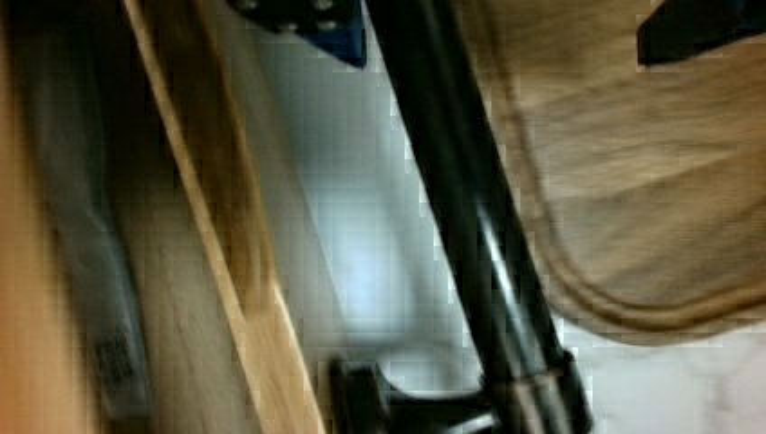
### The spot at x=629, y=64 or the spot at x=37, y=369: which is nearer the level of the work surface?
It's the spot at x=629, y=64.

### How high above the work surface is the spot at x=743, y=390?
Its height is 0 cm.

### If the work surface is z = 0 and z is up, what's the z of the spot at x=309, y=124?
Its height is 0 cm.

